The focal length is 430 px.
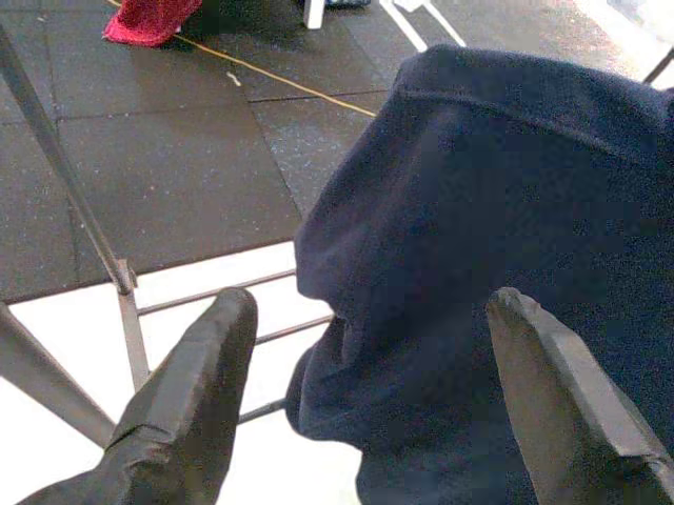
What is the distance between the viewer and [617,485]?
6.1 cm

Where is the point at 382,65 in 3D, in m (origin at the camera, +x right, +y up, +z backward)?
(0.127, 0.572, -1.281)

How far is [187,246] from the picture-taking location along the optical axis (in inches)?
32.61

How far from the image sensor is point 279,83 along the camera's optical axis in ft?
3.688

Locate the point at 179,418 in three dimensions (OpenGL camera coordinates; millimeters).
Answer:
(-24, -25, -63)

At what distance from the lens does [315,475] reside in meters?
0.683

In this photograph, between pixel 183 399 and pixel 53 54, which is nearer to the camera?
pixel 183 399

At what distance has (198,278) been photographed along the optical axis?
0.811 metres

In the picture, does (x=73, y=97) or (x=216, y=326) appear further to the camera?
(x=73, y=97)

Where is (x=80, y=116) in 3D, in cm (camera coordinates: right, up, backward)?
(-56.6, 30.0, -91.6)

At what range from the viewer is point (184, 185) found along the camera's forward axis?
2.927ft

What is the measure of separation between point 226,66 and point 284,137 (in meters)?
0.280

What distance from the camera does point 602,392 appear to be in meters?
0.068

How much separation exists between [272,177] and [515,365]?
910 millimetres

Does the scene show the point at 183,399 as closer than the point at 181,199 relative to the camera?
Yes

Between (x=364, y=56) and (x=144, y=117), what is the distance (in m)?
0.678

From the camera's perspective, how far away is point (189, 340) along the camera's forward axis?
7.7cm

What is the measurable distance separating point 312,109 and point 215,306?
1.083 meters

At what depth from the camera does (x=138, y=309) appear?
660 millimetres

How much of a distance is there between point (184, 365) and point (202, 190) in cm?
88.2

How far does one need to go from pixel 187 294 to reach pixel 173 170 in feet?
0.936

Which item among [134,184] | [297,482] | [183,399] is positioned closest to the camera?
[183,399]

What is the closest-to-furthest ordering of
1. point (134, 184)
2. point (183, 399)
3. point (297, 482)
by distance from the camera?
point (183, 399), point (297, 482), point (134, 184)
